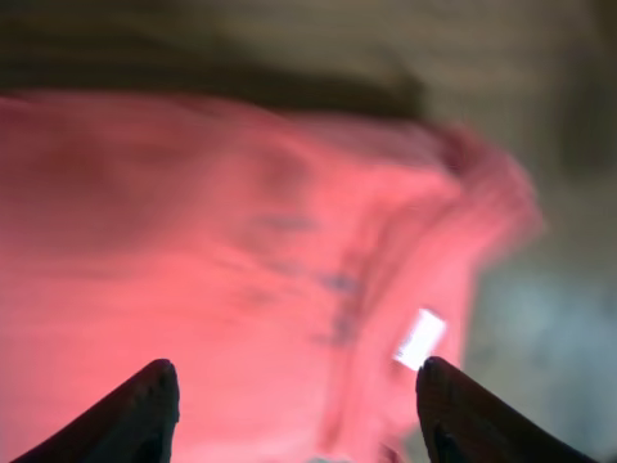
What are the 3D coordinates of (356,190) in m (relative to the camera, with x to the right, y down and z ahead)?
(0.024, -0.021, 0.214)

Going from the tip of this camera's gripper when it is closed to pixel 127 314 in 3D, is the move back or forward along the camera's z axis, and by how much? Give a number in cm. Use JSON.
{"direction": "forward", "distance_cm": 9.5}

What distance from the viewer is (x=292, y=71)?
0.209 metres

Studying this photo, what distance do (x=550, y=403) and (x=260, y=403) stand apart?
0.920 ft

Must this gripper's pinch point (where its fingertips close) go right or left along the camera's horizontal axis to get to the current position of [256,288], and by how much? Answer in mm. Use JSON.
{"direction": "left", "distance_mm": 23}

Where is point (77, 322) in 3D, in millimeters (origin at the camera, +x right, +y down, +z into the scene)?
(-102, 40, 182)

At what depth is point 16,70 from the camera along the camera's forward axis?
6.20 inches

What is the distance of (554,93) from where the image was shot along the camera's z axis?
30.2 centimetres

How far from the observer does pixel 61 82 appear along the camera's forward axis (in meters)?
0.165

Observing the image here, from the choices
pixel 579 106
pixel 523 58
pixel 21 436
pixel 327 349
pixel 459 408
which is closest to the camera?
pixel 459 408

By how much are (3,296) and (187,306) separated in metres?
0.075

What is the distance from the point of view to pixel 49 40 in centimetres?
16.1

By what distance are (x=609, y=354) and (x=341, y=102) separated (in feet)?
1.213

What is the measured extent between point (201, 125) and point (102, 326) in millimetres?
102

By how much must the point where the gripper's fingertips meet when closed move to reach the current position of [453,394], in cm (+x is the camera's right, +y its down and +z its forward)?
(3.0, -0.4, -1.9)

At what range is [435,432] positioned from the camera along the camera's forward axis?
0.086 meters

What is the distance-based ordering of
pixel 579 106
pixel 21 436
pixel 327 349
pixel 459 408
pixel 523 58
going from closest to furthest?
pixel 459 408, pixel 21 436, pixel 327 349, pixel 523 58, pixel 579 106

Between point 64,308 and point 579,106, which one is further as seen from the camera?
point 579,106

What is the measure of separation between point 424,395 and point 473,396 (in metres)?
0.022

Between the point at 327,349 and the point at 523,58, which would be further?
the point at 523,58

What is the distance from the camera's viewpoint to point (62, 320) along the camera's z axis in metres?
0.179

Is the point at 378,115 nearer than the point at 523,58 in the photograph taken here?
Yes

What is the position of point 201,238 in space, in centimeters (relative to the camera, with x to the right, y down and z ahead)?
(-5.1, 0.3, 19.9)

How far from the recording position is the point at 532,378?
347mm

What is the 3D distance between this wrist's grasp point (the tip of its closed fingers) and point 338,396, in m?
0.156

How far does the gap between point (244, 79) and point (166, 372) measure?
0.497 feet

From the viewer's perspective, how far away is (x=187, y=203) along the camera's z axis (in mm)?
195
